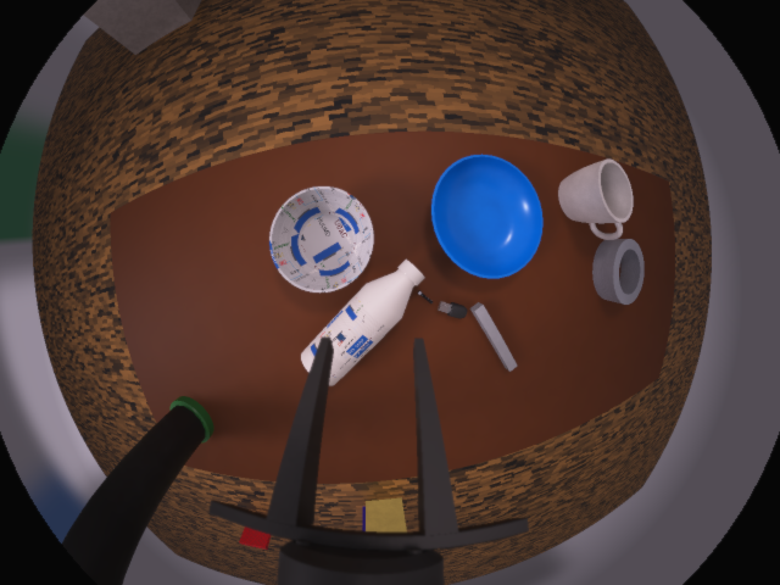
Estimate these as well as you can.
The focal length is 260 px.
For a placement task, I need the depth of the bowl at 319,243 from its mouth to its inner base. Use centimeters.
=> 4.6
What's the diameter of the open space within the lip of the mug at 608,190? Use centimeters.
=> 7.7
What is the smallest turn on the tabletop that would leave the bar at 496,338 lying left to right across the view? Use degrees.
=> 54
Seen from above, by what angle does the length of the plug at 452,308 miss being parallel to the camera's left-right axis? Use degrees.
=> 17
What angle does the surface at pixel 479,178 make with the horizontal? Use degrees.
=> 33
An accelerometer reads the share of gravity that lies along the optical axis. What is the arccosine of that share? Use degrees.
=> 10
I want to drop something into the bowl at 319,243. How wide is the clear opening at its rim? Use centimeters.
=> 10.6
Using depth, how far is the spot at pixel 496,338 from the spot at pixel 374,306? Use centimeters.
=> 17.5
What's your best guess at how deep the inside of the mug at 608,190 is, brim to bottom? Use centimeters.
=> 8.6
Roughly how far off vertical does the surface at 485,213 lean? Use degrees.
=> 90
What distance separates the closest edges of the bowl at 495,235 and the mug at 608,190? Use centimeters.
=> 6.5
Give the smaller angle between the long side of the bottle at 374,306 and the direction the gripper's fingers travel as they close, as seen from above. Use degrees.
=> 46
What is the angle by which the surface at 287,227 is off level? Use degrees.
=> 65
